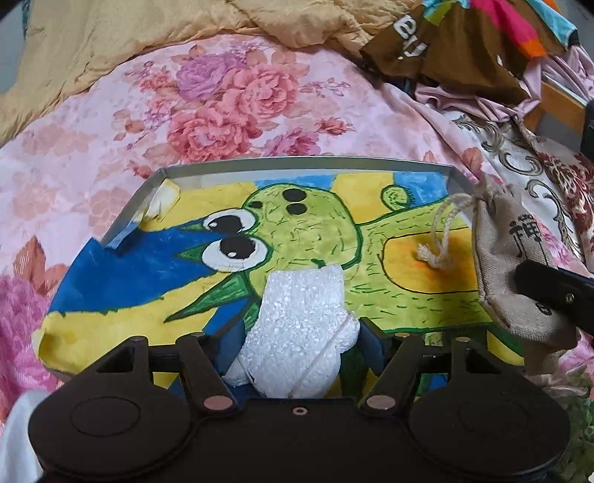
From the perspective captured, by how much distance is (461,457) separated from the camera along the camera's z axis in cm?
3.6

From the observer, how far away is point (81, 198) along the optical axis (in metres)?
0.25

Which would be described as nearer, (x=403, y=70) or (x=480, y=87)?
(x=480, y=87)

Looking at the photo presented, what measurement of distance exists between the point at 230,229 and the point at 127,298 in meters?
0.11

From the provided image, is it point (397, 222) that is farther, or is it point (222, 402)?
point (397, 222)

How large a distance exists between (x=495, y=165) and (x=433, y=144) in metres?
0.10

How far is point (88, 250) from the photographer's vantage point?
6.58 inches

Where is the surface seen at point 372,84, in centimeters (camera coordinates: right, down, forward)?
(14.1, -33.6, 45.5)

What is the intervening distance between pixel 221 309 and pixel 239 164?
0.590 ft

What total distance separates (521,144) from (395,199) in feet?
0.86

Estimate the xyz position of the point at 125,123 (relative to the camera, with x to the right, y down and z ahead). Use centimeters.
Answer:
(-28.1, -21.2, 34.4)

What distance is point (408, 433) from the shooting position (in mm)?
48

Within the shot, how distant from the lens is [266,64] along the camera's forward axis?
431 mm

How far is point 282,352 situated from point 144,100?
46.7 cm

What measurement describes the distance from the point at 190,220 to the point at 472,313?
262mm

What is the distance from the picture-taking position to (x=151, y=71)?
0.38 metres

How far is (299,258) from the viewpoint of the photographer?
22.2 cm

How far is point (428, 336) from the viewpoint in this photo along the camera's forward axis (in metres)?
0.16

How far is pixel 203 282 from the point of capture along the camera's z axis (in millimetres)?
202

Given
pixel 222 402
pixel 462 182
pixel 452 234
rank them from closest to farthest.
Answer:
pixel 222 402 → pixel 452 234 → pixel 462 182

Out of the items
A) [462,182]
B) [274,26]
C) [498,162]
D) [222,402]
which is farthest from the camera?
[274,26]

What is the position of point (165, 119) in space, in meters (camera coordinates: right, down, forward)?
(-0.216, -0.218, 0.367)

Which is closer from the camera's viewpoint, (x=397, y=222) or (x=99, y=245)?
(x=99, y=245)
